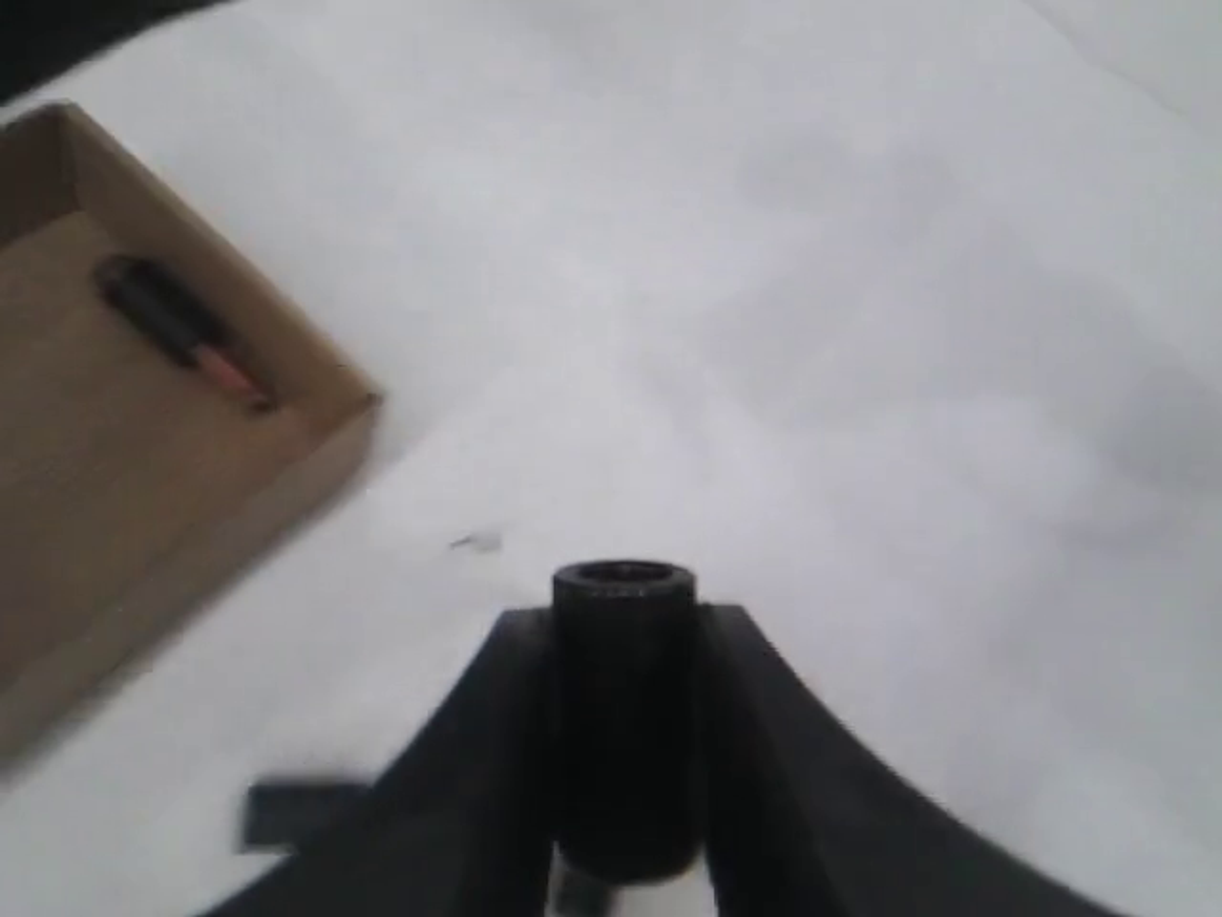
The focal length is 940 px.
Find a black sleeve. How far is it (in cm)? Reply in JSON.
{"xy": [625, 747], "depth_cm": 10.3}
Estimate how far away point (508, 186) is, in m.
0.348
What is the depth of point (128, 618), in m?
0.241
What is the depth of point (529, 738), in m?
0.092
